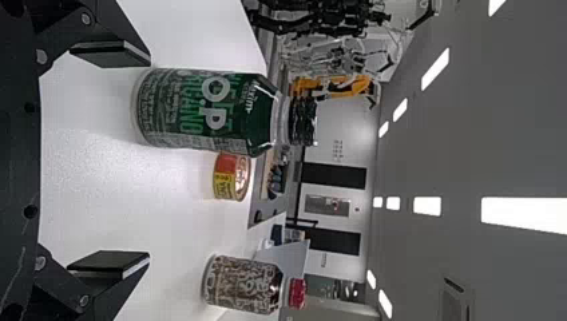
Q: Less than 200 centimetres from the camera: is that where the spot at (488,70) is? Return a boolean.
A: False
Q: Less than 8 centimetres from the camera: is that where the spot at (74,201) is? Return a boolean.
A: False
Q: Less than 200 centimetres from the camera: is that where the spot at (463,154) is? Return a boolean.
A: False
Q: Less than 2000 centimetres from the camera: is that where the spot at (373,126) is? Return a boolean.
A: True
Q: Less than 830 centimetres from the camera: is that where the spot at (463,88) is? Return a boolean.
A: True
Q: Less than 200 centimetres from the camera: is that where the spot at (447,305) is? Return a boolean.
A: False
